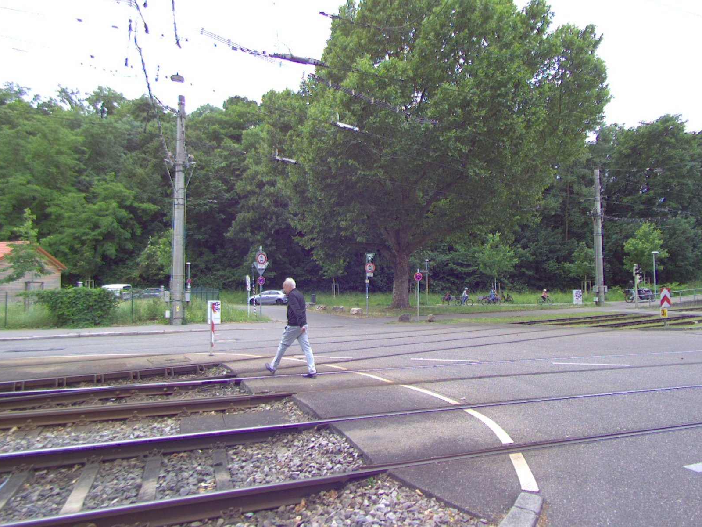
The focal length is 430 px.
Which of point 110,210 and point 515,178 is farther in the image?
point 110,210

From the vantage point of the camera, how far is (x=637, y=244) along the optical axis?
141ft

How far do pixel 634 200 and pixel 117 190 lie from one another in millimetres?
59239

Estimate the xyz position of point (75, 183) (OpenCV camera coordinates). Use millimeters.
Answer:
(-34514, -9624, 52884)

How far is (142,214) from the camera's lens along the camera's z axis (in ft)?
167

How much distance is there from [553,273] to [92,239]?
52.3 m

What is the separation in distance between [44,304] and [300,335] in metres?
17.5

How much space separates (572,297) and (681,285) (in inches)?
514

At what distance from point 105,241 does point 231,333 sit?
134 ft

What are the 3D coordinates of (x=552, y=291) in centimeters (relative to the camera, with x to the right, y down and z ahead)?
(1890, 254, 4132)

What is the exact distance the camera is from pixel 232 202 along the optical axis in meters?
51.4

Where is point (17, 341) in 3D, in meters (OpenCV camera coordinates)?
(-10.21, 2.29, 12.83)

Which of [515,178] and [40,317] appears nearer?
[40,317]

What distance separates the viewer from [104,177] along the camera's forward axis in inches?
2217

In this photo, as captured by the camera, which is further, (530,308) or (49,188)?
(49,188)

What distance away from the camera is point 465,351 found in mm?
10414

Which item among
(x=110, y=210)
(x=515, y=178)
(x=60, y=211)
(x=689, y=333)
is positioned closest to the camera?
(x=689, y=333)

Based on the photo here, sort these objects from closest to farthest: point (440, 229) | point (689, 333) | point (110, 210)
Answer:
point (689, 333), point (440, 229), point (110, 210)

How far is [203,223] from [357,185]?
33237 mm

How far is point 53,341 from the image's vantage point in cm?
1291

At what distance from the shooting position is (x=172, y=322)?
19.7m

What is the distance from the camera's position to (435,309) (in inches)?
1125

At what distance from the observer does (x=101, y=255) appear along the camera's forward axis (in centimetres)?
5456
